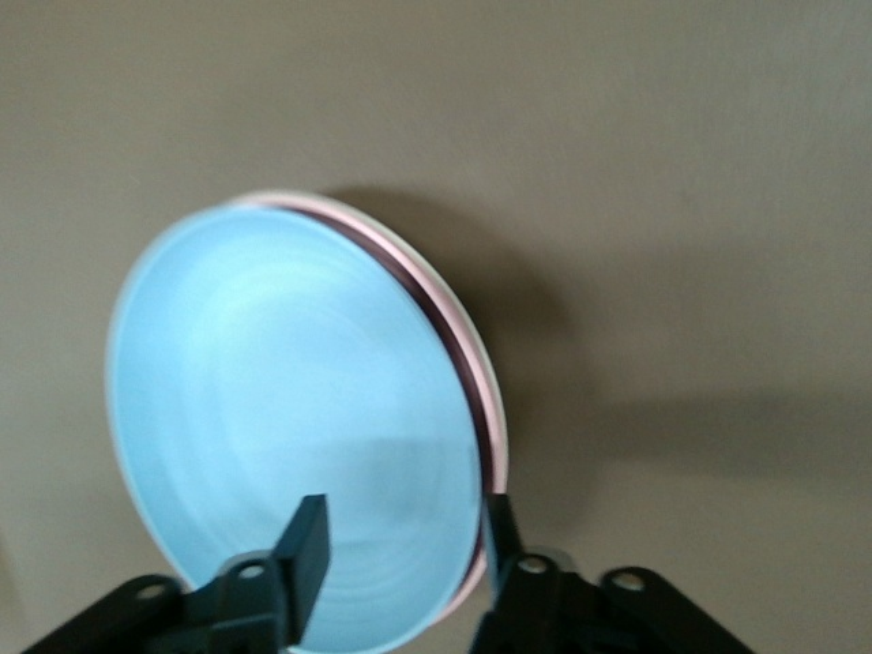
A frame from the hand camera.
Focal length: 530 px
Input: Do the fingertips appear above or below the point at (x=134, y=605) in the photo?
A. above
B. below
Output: A
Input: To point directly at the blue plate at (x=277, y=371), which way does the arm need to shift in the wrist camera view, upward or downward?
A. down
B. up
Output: B
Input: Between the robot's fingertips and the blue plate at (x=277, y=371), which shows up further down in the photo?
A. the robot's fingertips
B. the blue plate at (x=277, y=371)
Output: A
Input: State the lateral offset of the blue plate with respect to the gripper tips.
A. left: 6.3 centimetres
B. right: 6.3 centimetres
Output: A
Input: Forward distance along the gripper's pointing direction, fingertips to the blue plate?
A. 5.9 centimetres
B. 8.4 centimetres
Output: B
